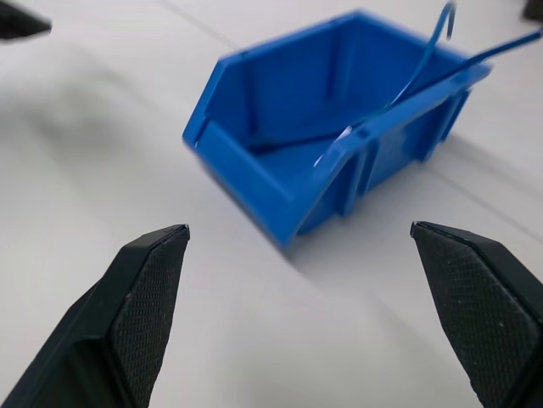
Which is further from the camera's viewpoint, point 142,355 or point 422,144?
point 422,144

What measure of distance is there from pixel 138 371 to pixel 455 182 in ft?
0.813

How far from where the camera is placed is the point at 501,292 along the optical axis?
0.064 metres

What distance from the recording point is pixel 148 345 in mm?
70

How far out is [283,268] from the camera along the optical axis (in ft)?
0.684

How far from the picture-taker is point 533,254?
0.676 ft

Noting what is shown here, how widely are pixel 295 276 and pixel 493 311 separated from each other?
0.141 m

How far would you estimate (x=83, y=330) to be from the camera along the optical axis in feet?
0.189

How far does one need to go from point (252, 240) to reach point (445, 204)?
137 mm

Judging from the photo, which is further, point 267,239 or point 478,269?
point 267,239

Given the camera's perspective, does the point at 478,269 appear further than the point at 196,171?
No

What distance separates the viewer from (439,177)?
0.248 meters

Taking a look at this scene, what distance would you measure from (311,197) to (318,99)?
0.152 metres

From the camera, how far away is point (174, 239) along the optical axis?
9.0 cm

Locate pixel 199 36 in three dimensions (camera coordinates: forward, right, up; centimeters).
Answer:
(39.8, -8.1, 20.4)

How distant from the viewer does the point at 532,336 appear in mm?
57

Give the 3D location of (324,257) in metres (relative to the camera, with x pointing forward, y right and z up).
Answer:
(0.208, 0.036, -0.032)

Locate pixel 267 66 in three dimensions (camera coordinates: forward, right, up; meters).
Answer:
(0.242, 0.001, 0.101)

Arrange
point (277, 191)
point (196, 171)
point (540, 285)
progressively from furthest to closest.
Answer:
1. point (196, 171)
2. point (277, 191)
3. point (540, 285)

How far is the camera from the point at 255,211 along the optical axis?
20.0cm

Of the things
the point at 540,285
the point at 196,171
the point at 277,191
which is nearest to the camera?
the point at 540,285

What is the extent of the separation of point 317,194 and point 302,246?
5.3 cm

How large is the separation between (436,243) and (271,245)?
0.137m
